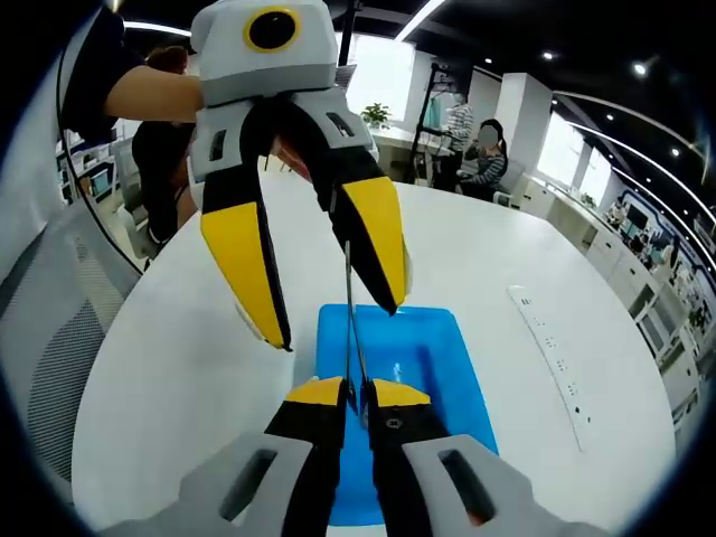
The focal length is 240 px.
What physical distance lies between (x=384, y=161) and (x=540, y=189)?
6.691 ft

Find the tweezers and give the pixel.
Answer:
[348, 291]

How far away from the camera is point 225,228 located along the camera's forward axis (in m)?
0.067

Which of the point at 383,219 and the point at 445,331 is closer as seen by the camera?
the point at 383,219

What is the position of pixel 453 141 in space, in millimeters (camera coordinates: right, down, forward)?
(864, -1202, 1793)

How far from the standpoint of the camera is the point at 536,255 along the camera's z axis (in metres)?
0.463

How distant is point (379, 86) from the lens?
121.38 inches

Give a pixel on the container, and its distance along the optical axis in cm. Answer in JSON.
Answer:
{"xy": [436, 369], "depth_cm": 20.4}

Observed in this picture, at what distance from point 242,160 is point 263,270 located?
0.047 m

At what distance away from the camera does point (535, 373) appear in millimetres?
213

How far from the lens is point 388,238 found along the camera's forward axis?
8.3 cm

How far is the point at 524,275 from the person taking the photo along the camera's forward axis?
0.377m

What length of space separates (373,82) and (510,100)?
7.765 feet

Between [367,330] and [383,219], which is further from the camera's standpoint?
[367,330]

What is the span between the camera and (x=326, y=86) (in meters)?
0.103

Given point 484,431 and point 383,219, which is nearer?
point 383,219

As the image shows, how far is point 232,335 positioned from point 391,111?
4.327 meters

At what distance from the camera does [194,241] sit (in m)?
0.314

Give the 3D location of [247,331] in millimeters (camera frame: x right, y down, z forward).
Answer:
(-112, 59, 215)
